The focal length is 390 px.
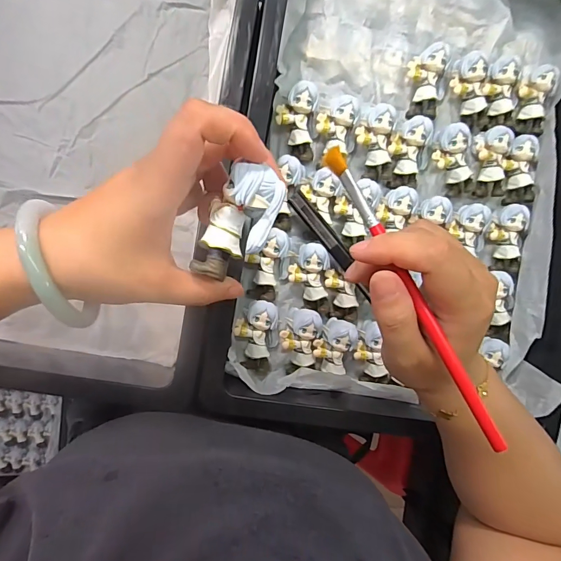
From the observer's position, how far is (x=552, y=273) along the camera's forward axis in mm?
353

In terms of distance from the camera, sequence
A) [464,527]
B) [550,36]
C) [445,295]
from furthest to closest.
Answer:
[550,36] → [464,527] → [445,295]

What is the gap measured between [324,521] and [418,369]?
0.114 metres

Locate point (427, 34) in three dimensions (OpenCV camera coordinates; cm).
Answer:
(13.6, -22.8, 39.7)

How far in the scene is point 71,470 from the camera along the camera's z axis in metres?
0.203

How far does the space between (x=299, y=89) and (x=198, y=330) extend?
8.70 inches

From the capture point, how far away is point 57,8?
1.176 ft

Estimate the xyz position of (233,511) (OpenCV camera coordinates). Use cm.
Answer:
(-2.7, 13.4, 20.9)

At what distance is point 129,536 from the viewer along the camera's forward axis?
6.70 inches

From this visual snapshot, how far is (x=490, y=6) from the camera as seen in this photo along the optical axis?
0.395 metres

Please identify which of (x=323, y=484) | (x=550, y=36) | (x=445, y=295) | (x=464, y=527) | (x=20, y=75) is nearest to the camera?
(x=445, y=295)

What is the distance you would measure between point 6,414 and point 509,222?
1023 millimetres

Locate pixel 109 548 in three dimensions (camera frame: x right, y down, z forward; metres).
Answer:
(-0.079, 0.123, 0.162)

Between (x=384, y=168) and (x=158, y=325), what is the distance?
0.257 m

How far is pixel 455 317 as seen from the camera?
185 millimetres

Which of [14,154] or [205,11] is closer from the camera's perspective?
[14,154]

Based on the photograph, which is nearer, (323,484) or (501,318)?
(323,484)

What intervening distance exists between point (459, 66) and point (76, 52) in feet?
1.138

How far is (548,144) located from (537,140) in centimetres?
1.1

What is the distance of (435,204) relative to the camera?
0.368m

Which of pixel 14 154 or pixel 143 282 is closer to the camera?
pixel 143 282

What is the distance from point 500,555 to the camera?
290 millimetres

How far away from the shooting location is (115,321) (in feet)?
1.166
